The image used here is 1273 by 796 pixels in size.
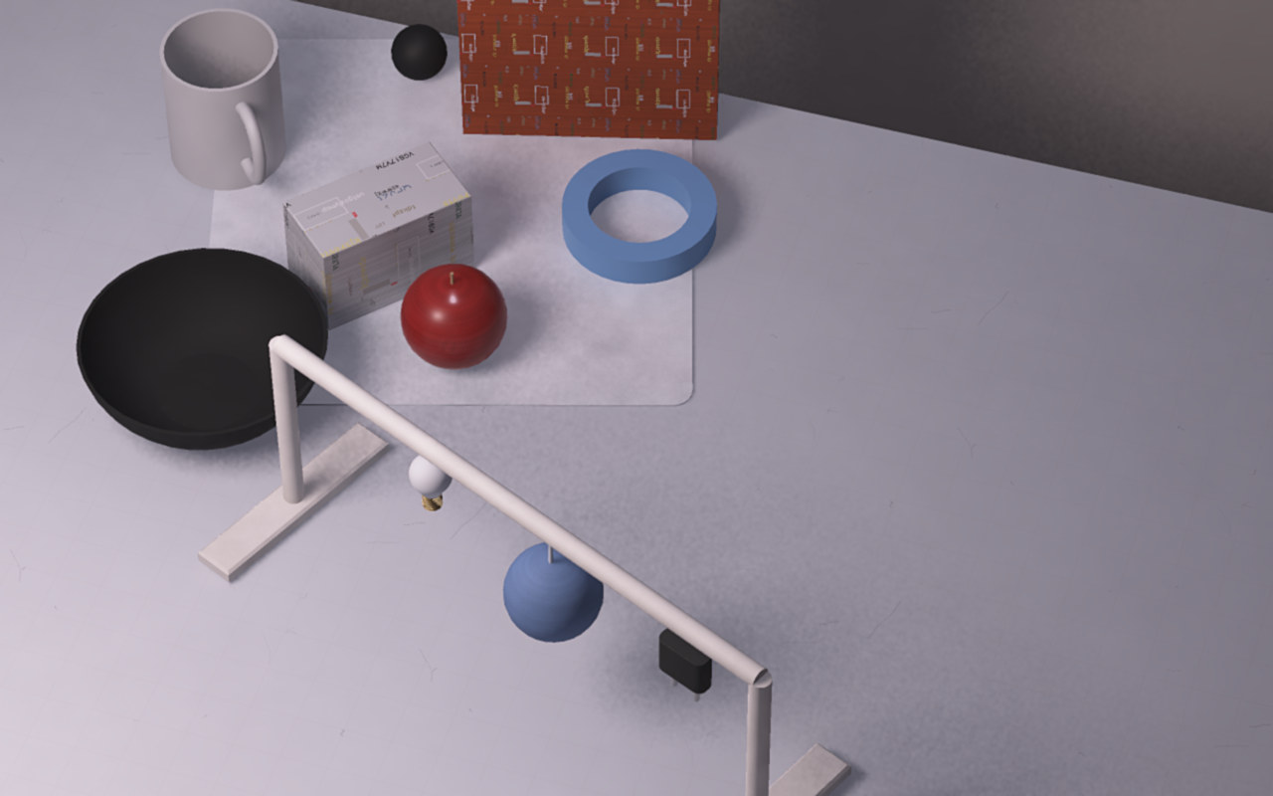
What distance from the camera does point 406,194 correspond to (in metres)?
3.340

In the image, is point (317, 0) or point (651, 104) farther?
point (317, 0)

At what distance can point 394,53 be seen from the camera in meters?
3.505

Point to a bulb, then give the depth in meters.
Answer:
[429, 483], 3.070 meters

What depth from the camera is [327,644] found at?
317.3cm

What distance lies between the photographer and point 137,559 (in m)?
3.222

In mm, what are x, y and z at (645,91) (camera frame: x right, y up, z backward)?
(7, 228, -3446)

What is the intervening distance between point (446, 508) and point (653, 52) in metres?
0.398

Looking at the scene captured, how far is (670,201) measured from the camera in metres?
3.443

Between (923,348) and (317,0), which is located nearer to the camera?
(923,348)

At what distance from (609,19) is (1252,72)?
60.6 cm

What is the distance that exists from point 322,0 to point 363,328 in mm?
688

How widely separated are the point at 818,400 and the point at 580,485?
0.614 feet

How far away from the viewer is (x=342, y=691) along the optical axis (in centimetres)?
314.7

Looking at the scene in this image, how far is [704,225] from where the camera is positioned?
3.394 meters

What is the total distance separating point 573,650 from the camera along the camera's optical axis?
10.397ft

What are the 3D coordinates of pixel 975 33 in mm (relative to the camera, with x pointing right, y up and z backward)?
(275, 296, -3775)

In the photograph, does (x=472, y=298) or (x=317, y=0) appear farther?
(x=317, y=0)
